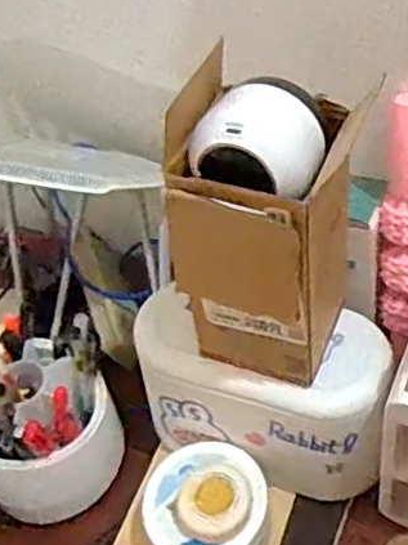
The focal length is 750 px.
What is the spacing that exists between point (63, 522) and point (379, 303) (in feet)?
1.048

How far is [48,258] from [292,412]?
35.4 cm

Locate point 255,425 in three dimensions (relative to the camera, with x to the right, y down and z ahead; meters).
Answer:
(0.041, 0.116, 0.592)

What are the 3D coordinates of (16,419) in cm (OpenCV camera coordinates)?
(-14.0, 10.8, 59.4)

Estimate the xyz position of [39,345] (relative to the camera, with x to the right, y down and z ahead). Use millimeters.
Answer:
(-139, 60, 664)

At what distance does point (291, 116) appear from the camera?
42.8 centimetres

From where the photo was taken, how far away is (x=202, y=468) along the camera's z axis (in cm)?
60.4

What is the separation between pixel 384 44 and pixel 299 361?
0.788 feet

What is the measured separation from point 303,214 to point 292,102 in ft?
0.228

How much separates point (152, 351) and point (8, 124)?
306 mm

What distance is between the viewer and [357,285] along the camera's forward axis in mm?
619

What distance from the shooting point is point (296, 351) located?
1.687 ft

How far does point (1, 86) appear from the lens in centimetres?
74.1

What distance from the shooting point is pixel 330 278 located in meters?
0.514

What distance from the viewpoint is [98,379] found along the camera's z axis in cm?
64.3

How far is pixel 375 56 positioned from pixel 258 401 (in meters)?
0.275

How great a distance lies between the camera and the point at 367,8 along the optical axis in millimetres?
526

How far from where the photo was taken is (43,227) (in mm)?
801
